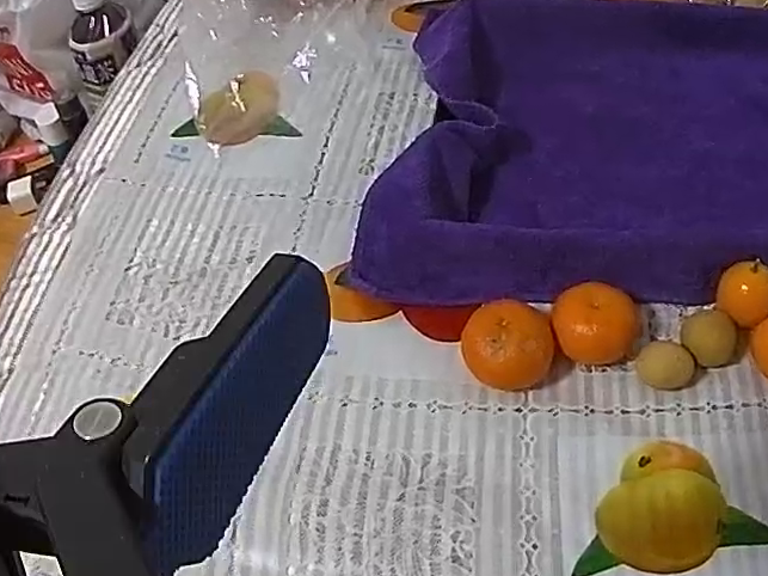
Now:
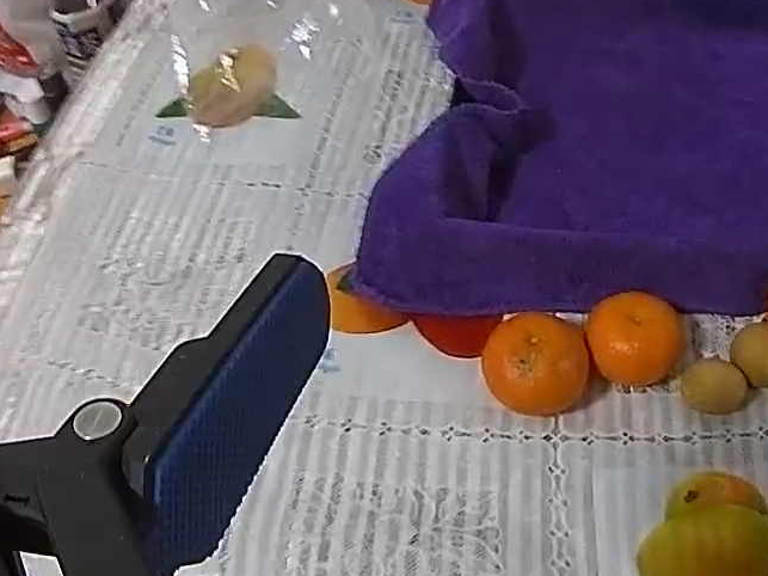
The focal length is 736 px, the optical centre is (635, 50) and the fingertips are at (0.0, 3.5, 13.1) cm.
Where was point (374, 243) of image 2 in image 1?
[367, 243]
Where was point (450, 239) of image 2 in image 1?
[435, 239]
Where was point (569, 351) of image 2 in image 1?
[536, 333]
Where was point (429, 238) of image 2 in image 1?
[415, 238]
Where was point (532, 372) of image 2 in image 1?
[502, 350]
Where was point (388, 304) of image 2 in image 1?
[380, 295]
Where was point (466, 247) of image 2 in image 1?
[448, 246]
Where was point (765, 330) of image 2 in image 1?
[712, 316]
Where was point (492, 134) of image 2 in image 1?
[473, 147]
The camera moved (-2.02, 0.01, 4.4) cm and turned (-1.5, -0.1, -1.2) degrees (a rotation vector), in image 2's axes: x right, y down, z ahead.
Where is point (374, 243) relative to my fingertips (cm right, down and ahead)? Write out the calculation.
Same point in image 1: (367, 243)
Lens distortion: too large to triangulate
Estimated depth ≈ 29.3 cm
Right of the camera ≈ -11.2 cm
Down from the camera ≈ 8.2 cm
From the fingertips = (right, down, depth) − fingertips = (-11.2, 8.2, 29.3) − (0.0, 3.5, 13.1) = (-11.2, 4.7, 16.2) cm
Between the fingers? no
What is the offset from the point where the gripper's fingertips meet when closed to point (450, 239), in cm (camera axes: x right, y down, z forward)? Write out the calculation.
Same point in image 1: (435, 239)
Lens distortion: small
With the camera's turn undone = (435, 239) rotated by (1.5, 0.1, 1.2) degrees = (434, 214)
Parallax in y = 214 − 239 = -25 px
Pixels from centre = 214 − 50 = 164 px
Depth = (focal length × move down − pixels from centre × move ahead) ÷ parallax = (736 × 0.01 − 164 × 4.4) ÷ (-25) = (7.36 − 721.6) ÷ (-25) = -714.24 ÷ (-25) = 28.6 cm
Right of the camera ≈ -7.5 cm
Down from the camera ≈ 7.7 cm
From the fingertips = (right, down, depth) − fingertips = (-7.5, 7.7, 28.6) − (0.0, 3.5, 13.1) = (-7.5, 4.2, 15.5) cm
Between the fingers? no
